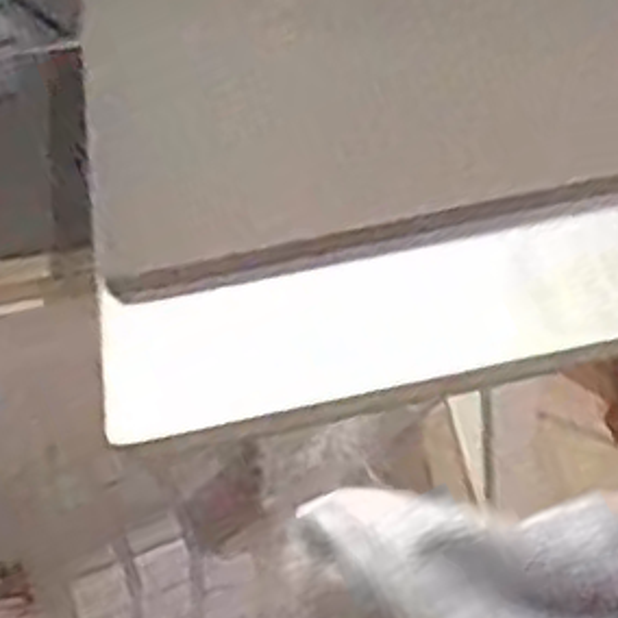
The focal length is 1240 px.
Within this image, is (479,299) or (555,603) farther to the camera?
(479,299)

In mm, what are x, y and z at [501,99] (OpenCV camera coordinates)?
(127, -139, 809)

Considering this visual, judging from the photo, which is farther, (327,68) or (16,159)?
(16,159)

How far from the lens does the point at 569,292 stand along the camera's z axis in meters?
0.730

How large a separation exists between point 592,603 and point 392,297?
0.542 m

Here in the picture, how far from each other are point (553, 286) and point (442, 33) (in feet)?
0.720

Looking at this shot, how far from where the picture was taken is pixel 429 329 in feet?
2.421

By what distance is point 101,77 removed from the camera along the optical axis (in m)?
0.859

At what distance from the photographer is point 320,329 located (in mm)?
742

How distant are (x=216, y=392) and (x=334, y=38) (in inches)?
11.05

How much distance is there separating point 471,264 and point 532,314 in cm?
4.7

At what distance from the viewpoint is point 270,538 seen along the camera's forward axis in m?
1.301

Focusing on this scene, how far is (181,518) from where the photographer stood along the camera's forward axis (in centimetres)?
131.1

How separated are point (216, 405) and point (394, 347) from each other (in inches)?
4.41

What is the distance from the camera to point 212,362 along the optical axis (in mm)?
729

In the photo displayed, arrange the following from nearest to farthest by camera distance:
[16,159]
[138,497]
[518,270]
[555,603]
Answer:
1. [555,603]
2. [518,270]
3. [16,159]
4. [138,497]

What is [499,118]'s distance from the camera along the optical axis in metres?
0.802

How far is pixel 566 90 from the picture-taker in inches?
31.74

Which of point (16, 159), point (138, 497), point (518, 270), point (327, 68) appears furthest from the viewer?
point (138, 497)

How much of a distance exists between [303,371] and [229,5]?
292 mm

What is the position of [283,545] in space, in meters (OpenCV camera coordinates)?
(-0.025, 0.243, 1.305)

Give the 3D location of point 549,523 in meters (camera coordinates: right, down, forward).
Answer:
(0.046, 0.040, 0.236)

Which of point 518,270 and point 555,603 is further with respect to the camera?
point 518,270
